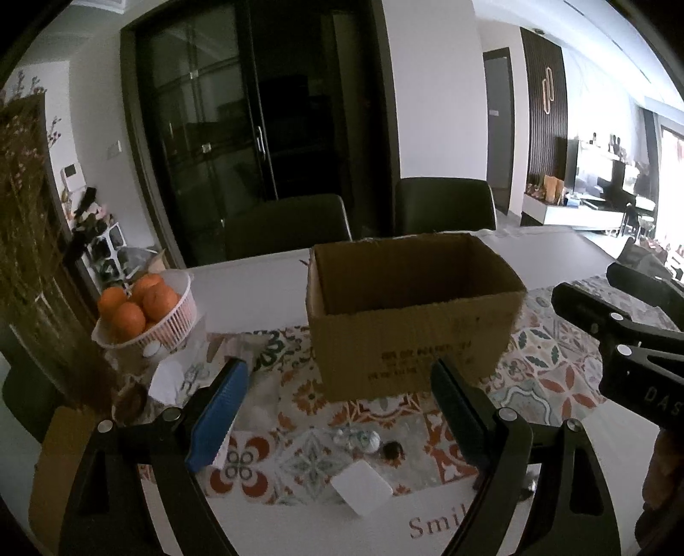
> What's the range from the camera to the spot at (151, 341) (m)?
0.365 m.
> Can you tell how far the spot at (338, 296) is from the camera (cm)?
38.8 cm.
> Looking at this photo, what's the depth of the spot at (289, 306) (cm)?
49.2 cm.
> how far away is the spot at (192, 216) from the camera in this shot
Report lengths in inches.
58.6 in.
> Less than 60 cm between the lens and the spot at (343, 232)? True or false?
False.
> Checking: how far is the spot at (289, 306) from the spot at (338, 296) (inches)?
5.6 in.
